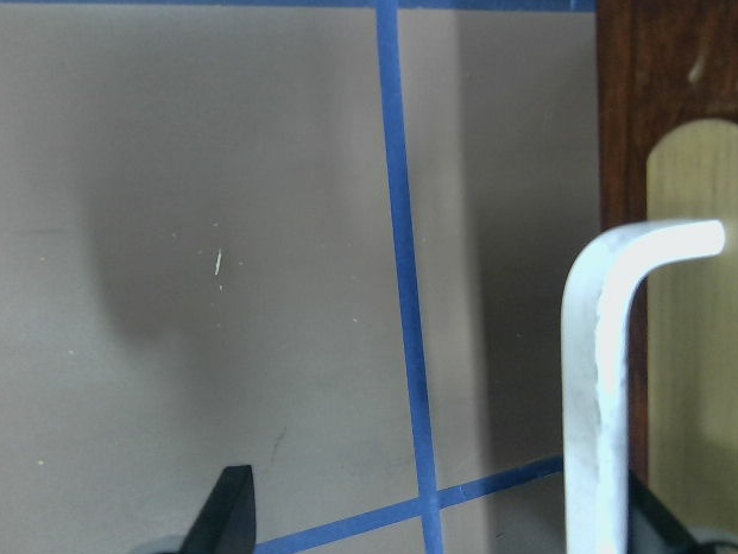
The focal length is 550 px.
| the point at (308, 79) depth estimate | 23.4 centimeters |
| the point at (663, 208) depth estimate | 14.6 centimeters |
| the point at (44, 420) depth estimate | 21.7 centimeters |
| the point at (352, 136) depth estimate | 24.3 centimeters |
